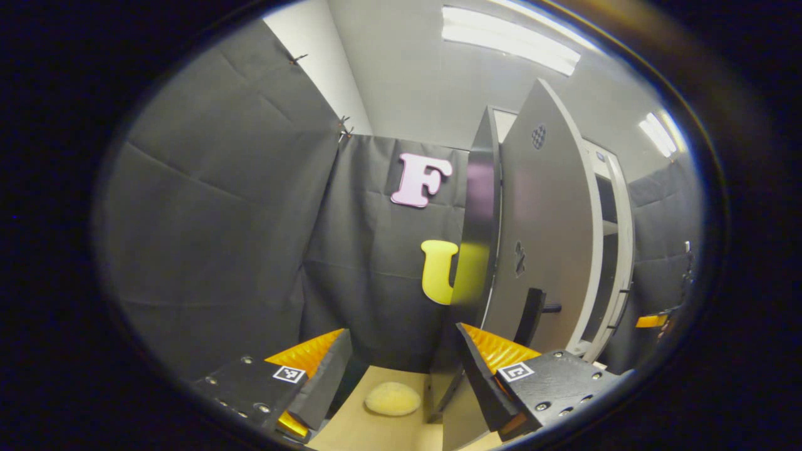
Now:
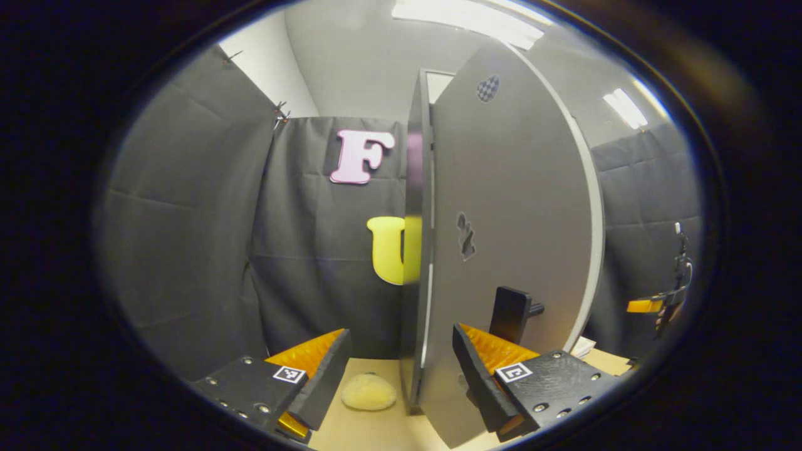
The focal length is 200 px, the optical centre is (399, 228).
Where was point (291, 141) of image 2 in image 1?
[354, 157]
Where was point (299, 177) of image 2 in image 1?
[362, 193]
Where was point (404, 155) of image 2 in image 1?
[462, 184]
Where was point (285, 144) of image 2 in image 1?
[349, 159]
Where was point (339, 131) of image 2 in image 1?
[401, 154]
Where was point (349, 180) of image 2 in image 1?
[409, 202]
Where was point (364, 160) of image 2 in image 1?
[424, 185]
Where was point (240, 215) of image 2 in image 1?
[301, 220]
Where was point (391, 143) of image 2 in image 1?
[449, 171]
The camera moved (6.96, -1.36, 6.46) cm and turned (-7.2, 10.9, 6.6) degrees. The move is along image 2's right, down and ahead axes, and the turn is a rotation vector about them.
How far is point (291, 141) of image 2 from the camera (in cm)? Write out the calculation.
Same point in image 1: (354, 157)
Lens distortion: too large to triangulate
Depth: about 79.6 cm
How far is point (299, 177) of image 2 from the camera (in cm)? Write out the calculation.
Same point in image 1: (362, 193)
Lens distortion: too large to triangulate
Depth: about 77.8 cm
